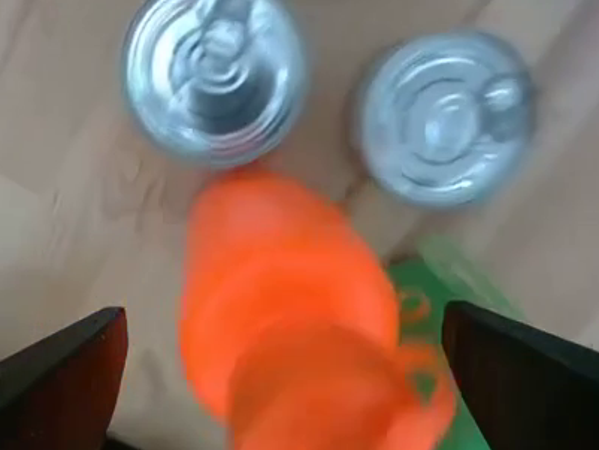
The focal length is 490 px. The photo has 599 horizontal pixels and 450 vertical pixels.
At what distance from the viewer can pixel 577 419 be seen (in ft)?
0.241

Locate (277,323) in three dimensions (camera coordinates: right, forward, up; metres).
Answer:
(-0.006, 0.134, -0.027)

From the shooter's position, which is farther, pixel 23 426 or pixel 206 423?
pixel 206 423

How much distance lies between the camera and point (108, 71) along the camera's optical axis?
0.234 meters

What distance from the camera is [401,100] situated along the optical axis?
0.761 feet

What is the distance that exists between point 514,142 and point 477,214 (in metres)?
0.059

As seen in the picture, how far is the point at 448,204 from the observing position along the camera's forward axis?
0.255 metres

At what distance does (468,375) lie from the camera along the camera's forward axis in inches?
3.91

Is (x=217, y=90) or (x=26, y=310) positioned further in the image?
(x=26, y=310)

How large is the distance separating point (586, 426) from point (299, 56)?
0.595 ft

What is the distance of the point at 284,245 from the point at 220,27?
0.110 meters

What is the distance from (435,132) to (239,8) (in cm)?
10.7

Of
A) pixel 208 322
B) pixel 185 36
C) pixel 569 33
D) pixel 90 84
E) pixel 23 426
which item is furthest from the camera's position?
pixel 569 33

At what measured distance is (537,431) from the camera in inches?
3.21

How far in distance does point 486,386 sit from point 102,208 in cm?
21.6

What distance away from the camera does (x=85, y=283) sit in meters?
0.264

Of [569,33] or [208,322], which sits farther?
[569,33]

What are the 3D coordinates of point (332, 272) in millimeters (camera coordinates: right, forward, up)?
(10, 150, -15)

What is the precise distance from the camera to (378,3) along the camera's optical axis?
250 mm

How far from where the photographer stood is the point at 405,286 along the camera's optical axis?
10.81 inches

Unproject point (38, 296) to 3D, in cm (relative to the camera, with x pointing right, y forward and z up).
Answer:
(-15.0, 26.0, -4.1)

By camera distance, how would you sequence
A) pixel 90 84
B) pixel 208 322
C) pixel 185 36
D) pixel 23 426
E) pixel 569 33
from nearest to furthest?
pixel 23 426 → pixel 208 322 → pixel 185 36 → pixel 90 84 → pixel 569 33

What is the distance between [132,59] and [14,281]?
0.481 ft
